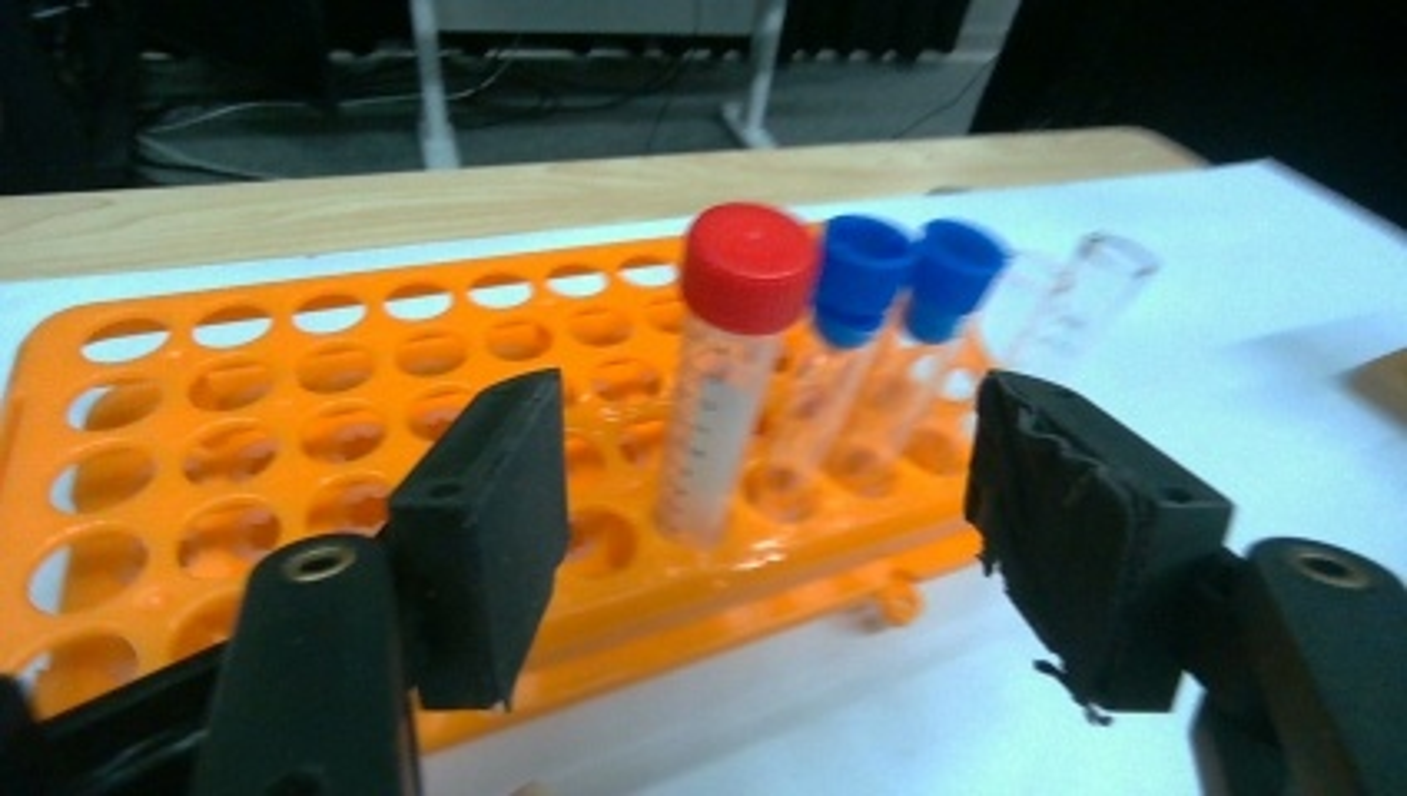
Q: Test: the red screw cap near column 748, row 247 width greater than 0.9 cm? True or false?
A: true
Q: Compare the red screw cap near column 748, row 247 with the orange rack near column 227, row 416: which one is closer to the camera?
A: the red screw cap
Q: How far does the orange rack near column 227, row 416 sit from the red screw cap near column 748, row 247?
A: approximately 130 mm
